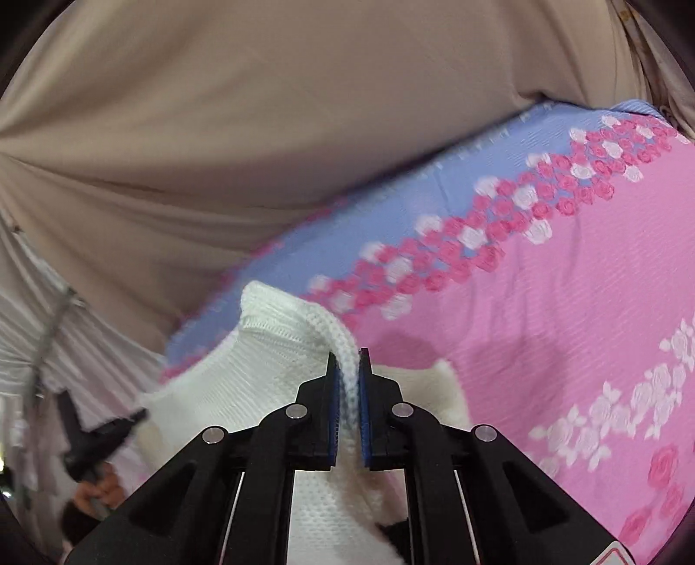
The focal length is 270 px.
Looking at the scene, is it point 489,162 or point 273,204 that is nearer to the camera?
point 489,162

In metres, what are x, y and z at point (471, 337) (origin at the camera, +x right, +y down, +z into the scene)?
(0.119, 0.042, 0.235)

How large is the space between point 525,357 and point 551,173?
0.24 meters

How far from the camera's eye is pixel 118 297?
567 mm

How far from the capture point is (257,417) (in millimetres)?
182

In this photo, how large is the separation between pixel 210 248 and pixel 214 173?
0.744 ft

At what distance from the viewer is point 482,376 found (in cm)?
20.9

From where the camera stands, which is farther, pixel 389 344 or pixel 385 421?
pixel 389 344

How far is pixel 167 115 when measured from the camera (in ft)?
0.90

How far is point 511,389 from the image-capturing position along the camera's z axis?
186mm

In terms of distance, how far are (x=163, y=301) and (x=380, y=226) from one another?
661mm

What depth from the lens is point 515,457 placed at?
0.05 metres

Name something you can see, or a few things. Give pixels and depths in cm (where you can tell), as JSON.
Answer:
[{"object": "bedspread", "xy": [564, 304], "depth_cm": 18.5}, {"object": "pale striped fabric", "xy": [64, 338]}]

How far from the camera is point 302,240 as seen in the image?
535 mm

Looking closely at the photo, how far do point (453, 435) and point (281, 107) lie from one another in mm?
425

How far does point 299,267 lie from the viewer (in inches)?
19.11

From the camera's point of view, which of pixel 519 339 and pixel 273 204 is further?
pixel 273 204

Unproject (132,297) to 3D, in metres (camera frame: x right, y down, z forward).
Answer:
(-0.618, 0.012, 0.593)
